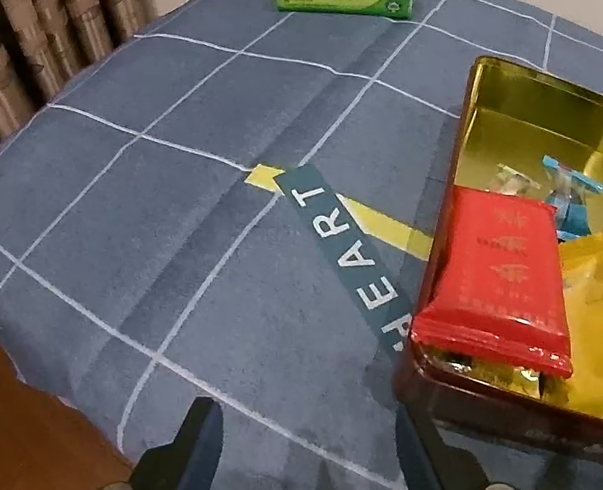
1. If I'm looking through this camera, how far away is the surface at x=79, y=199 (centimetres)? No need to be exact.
The range from the camera to the surface at x=79, y=199 is 27 centimetres.
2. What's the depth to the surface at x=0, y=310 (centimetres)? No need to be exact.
The surface at x=0, y=310 sits 22 centimetres from the camera.
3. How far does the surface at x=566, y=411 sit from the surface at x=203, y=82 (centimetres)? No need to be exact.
The vector from the surface at x=203, y=82 to the surface at x=566, y=411 has a length of 33 centimetres.
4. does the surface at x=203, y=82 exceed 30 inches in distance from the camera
Nope.
